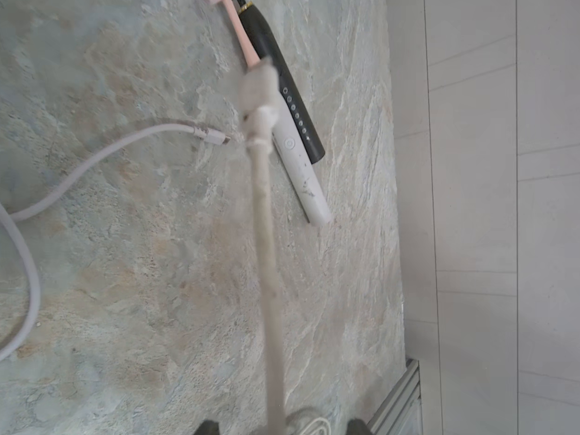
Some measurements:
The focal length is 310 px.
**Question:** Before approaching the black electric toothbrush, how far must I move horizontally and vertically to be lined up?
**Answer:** left by 2.3 centimetres, up by 12.8 centimetres

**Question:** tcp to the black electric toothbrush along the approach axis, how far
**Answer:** 23.6 centimetres

